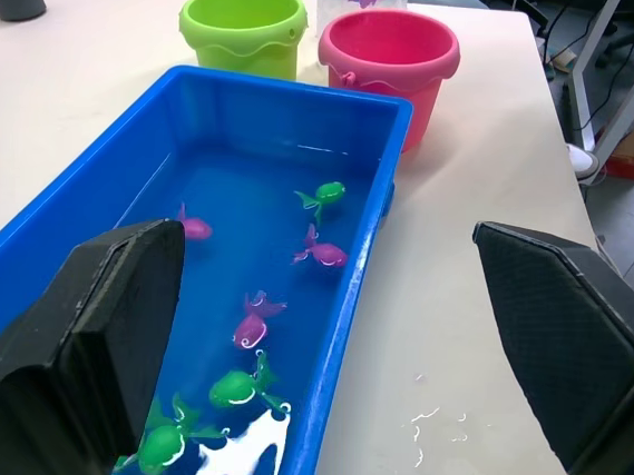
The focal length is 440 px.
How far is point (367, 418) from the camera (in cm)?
23.7
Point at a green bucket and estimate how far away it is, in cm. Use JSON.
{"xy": [246, 31], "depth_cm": 35.7}
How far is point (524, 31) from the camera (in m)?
0.570
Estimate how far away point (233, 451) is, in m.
0.216
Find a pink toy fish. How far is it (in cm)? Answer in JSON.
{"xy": [252, 329], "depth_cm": 25.8}
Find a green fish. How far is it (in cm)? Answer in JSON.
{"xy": [236, 387], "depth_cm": 22.6}
